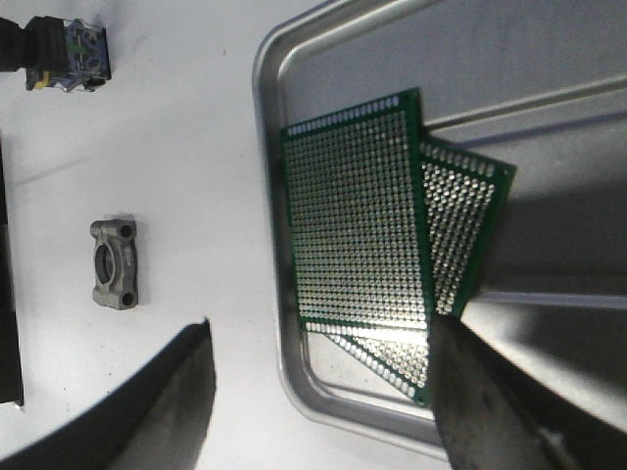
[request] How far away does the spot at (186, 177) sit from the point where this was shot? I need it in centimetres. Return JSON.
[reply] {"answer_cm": 24.7}
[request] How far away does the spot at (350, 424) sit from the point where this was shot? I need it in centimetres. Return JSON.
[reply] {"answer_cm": 16.9}
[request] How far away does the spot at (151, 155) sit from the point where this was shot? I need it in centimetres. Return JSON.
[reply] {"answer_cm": 27.0}
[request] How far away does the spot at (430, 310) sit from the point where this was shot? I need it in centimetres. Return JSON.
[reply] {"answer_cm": 15.1}
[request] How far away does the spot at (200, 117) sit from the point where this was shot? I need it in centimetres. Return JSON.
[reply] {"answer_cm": 23.6}
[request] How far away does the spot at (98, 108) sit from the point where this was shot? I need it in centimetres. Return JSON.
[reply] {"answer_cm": 31.1}
